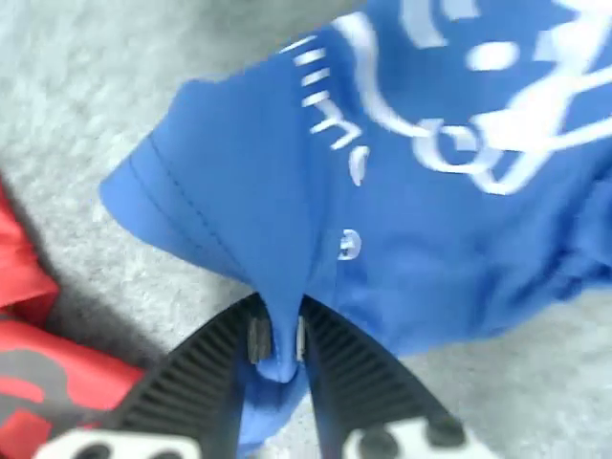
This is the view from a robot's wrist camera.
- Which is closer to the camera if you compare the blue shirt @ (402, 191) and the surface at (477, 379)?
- The blue shirt @ (402, 191), it seems.
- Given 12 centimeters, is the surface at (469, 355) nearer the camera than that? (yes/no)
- no
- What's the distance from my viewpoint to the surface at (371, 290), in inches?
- Maybe 7.1 inches.
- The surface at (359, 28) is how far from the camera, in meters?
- Its depth is about 0.144 meters.
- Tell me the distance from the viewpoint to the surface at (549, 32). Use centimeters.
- The surface at (549, 32) sits about 14.4 centimeters away.
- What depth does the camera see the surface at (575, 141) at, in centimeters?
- The surface at (575, 141) sits about 15.9 centimeters away.
